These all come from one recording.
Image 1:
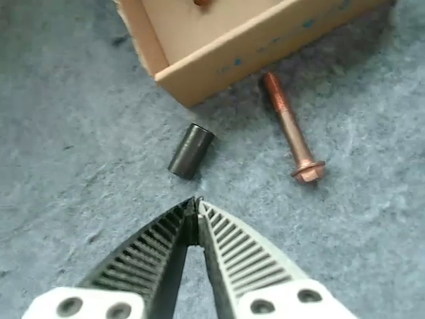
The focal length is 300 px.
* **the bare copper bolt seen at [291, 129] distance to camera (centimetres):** 18.0
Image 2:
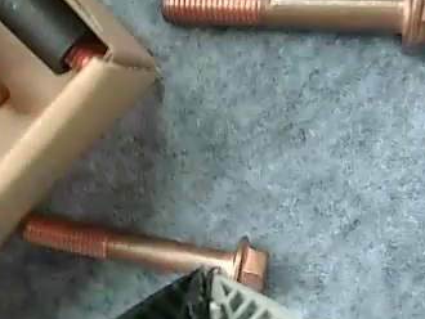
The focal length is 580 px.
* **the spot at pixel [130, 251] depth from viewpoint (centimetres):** 17.3
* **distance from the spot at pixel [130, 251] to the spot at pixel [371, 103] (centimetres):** 8.2
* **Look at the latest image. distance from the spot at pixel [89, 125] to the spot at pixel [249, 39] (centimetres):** 5.2
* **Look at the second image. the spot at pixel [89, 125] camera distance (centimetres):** 14.6
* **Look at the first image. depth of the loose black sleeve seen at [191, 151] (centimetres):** 19.0
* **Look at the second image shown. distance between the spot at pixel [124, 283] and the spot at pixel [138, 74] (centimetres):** 7.2
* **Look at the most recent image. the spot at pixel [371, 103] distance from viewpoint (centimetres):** 16.5
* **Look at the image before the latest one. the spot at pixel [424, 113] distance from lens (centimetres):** 16.9
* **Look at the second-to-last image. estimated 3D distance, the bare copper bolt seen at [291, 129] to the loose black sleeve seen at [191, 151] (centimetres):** 6.3
